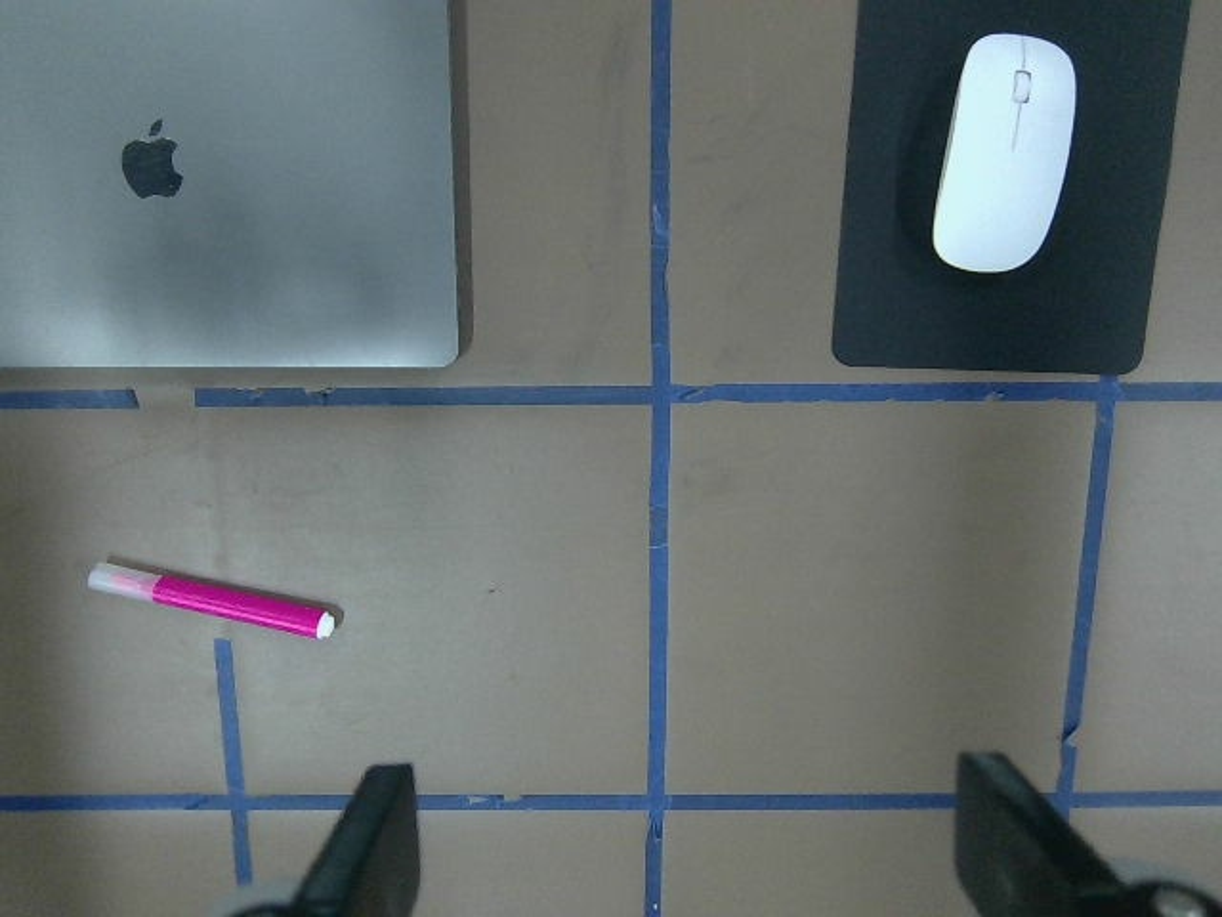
narrower than 10 cm, the mouse? (yes/no)
yes
Please estimate the real-world length of the mouse, taking its longest visible dimension. Answer in centimeters.
11.1 cm
Looking at this photo, what's the depth of the mouse, in centimeters?
42.2 cm
